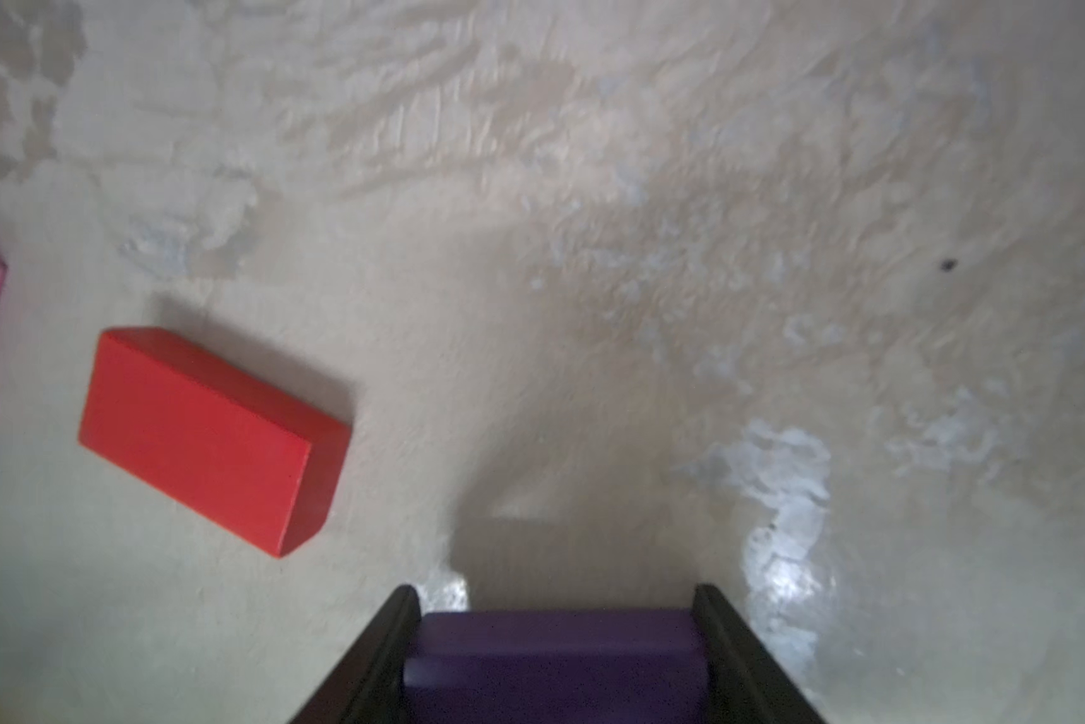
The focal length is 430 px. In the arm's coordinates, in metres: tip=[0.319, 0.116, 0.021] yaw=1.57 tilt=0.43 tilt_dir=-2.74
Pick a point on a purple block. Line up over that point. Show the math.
Purple block: at (553, 683)
Going straight down, the gripper lands at: (564, 619)
Error right in the picture ≈ 0.001 m
Error up in the picture ≈ -0.001 m
Picture right, in the arm's axes = (cos(yaw), sin(yaw)) = (cos(1.57), sin(1.57)) = (0.001, 1.000)
Picture up, in the arm's axes = (-sin(yaw), cos(yaw)) = (-1.000, 0.001)
Move = error right × picture right + error up × picture up = 0.001 × (0.001, 1.000) + (-0.001) × (-1.000, 0.001) = (0.001, 0.001) m
New position = tip + move = (0.319, 0.116) + (0.001, 0.001) = (0.320, 0.117) m
Distance to move = √(0.001² + 0.001²) = 0.001 m
Lined up before the move (within 0.02 m)? 0.001 < 0.02, so yes
